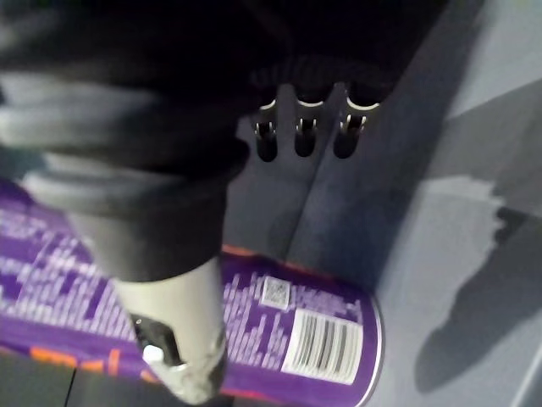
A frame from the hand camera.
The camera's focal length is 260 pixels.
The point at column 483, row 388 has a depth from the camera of 3.2 in.
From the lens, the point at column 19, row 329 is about 3.5 in away.
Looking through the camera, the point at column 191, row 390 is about 3.3 in away.
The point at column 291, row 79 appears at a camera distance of 2.7 in.
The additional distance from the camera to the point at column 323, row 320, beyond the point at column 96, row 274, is 0.9 in.
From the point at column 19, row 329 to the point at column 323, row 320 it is 4.6 in.
